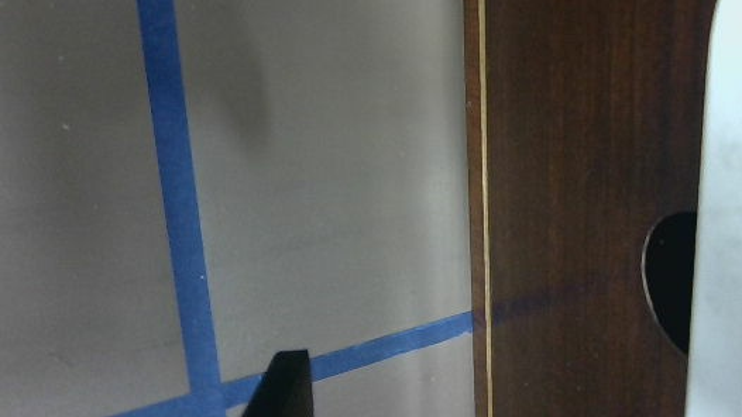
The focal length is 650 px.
Operator: Sideways distance, fingertips to the drawer seen at x=607, y=68 in cm?
Robot: 2.8 to the right
Operator: If I wanted my jaws lined up with the pale bow-shaped handle seen at x=741, y=210, how far would I slide sideways in cm?
Robot: 3.2 to the right
Operator: Would moving the gripper 1 cm in its pointing direction leave it still before the drawer seen at x=607, y=68?
Robot: yes
